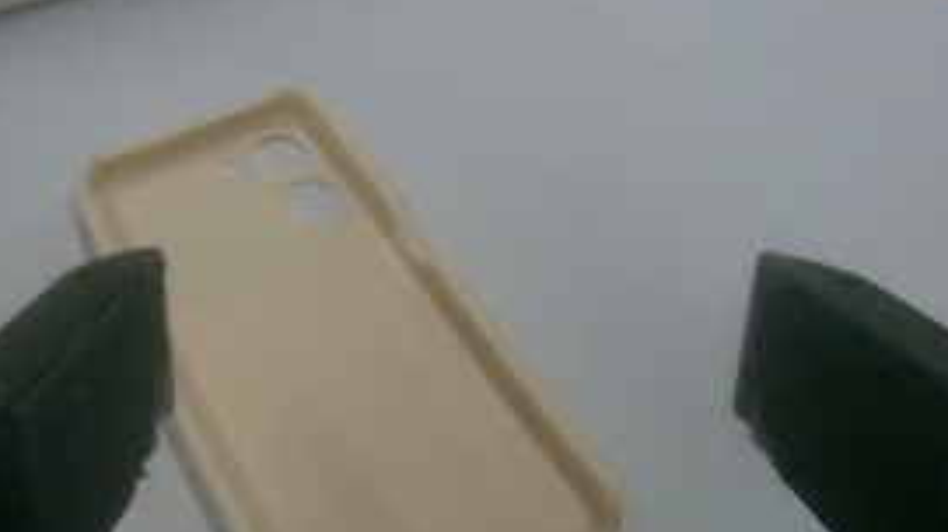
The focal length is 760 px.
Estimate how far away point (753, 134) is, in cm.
26.4
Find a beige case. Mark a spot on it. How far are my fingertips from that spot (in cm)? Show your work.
Where the fingertips would meet: at (447, 282), depth ≈ 11.2 cm
Beige case: at (411, 498), depth ≈ 18.3 cm
Forward = object depth − fingertip depth = 18.3 − 11.2 = 7.1 cm
Right of the fingertips ≈ -0.3 cm
Down from the fingertips ≈ 5.6 cm
Distance = √(forward² + right² + down²) = √(7.1² + (-0.3)² + 5.6²) = 9.0 cm
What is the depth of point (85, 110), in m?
0.250
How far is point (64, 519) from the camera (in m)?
0.070
